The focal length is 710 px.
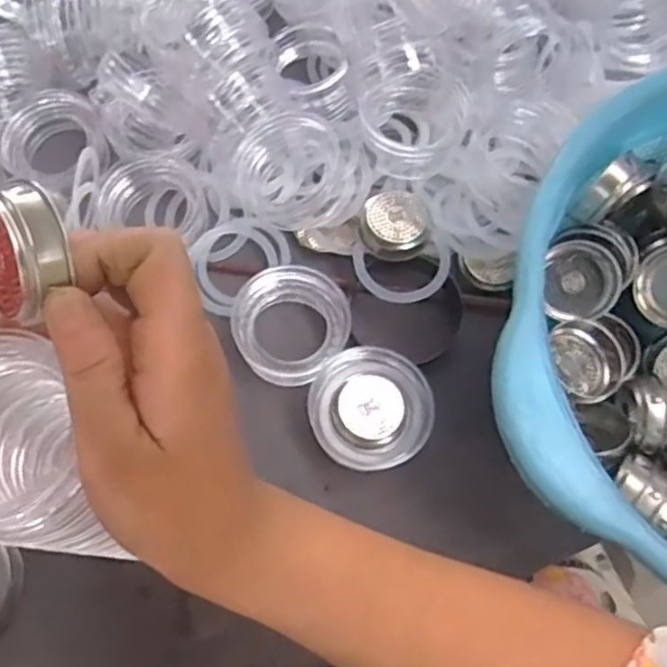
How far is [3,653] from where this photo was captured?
36.9cm

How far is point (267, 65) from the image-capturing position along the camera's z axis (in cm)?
44.7

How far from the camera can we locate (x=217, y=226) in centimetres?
45.9

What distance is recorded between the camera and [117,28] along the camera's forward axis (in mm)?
455

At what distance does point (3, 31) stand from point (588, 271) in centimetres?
40.0

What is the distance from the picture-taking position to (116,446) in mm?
197

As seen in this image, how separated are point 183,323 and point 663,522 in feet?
0.943

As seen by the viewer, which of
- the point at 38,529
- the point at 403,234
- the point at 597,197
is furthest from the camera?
the point at 403,234

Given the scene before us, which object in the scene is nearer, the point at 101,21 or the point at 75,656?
the point at 75,656

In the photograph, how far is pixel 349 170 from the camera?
0.456 meters

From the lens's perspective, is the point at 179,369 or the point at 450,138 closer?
the point at 179,369

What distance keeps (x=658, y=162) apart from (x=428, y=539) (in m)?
0.248

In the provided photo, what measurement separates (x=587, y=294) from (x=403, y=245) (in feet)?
0.357

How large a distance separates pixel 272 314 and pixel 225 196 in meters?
0.088

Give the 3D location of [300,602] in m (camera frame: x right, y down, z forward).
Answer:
(-0.011, 0.087, 0.225)

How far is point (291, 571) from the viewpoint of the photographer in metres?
0.221

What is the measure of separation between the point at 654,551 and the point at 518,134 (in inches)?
10.90

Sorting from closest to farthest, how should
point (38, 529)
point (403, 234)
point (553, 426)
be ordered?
point (38, 529) → point (553, 426) → point (403, 234)

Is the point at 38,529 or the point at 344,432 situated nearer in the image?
the point at 38,529

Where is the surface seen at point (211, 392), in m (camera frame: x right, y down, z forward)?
(-0.036, 0.018, 0.208)

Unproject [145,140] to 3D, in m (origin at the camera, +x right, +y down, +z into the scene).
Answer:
(-0.124, -0.126, 0.459)

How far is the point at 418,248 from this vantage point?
438 millimetres

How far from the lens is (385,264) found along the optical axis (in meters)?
0.442
